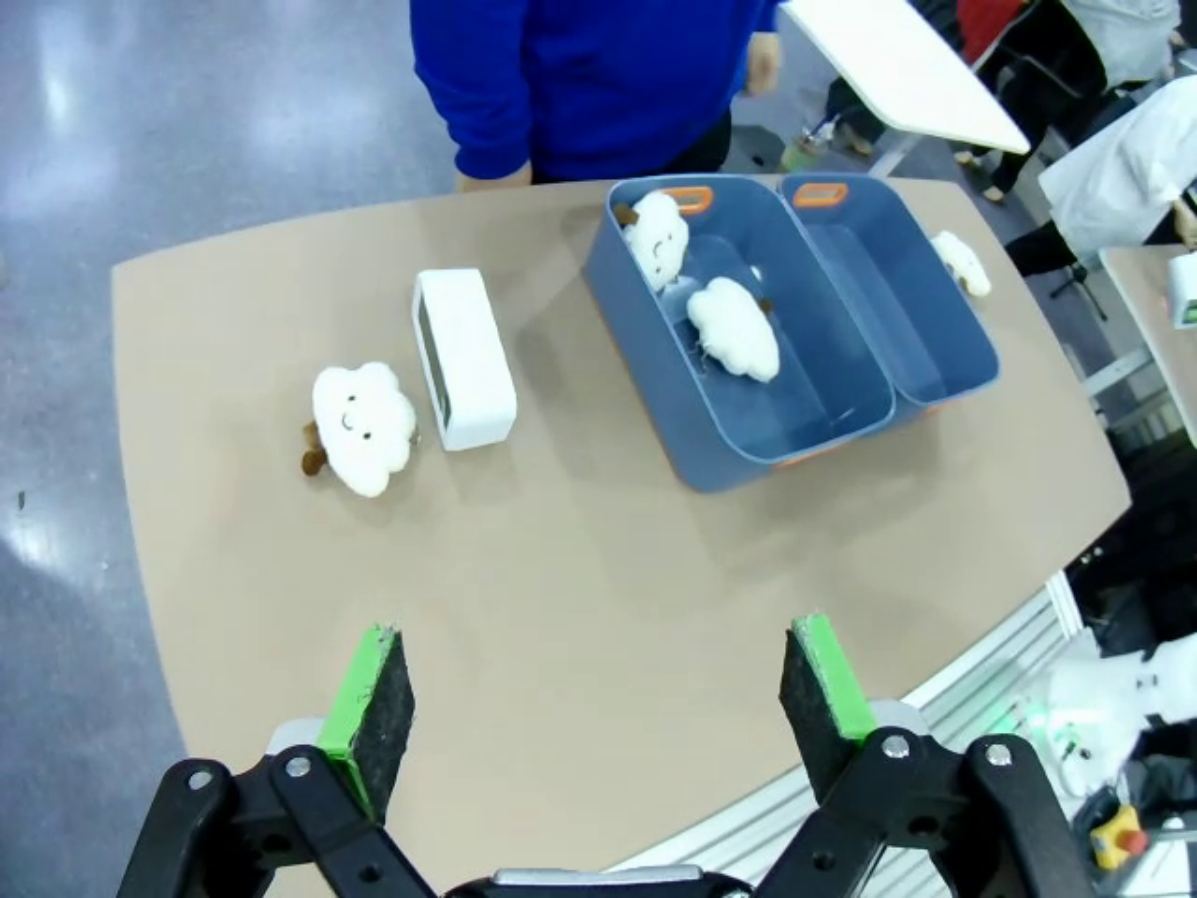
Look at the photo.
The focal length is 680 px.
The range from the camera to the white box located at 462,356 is 47 cm.
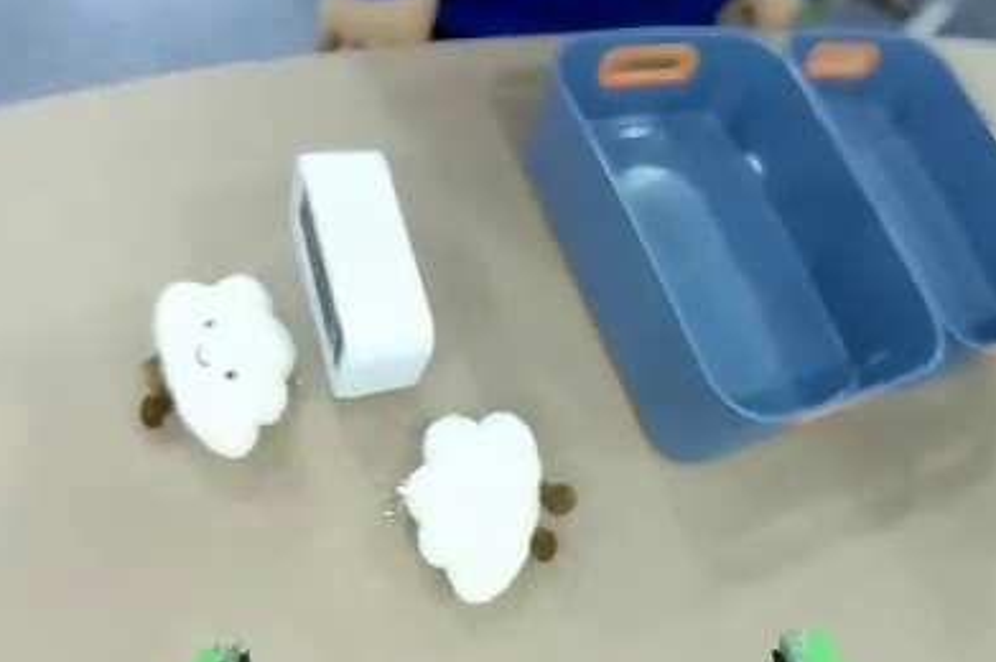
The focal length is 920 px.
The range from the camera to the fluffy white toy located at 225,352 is 46 cm.
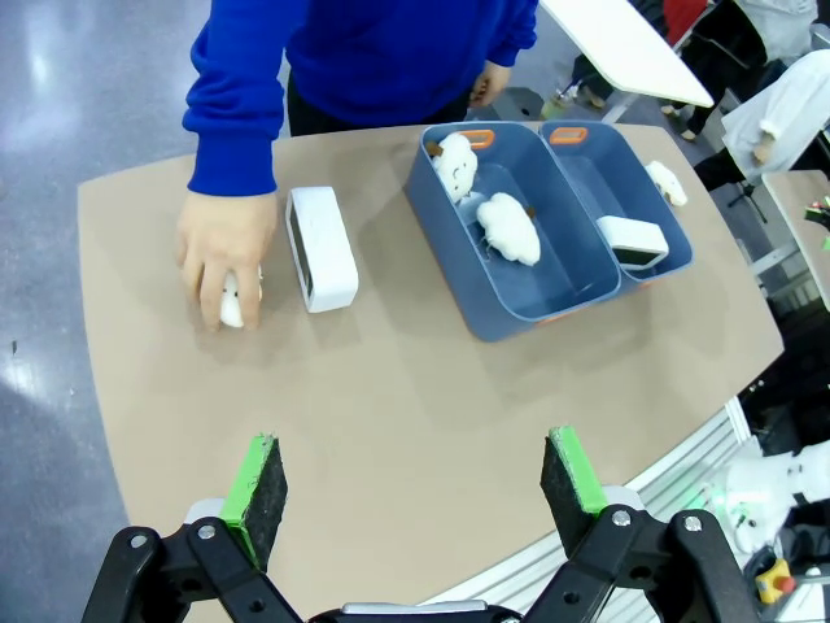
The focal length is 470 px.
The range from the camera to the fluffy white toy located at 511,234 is 59 cm.
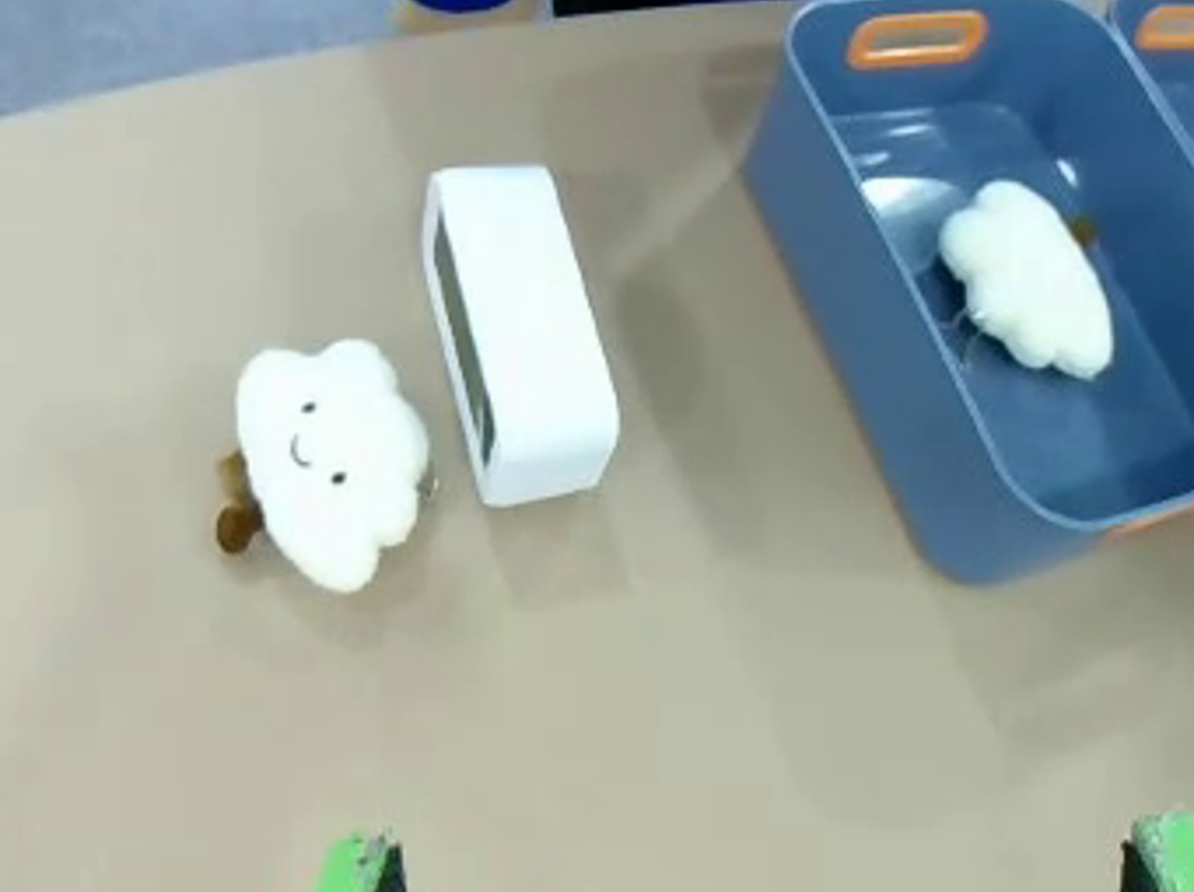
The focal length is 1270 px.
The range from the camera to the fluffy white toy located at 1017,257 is 59 cm.
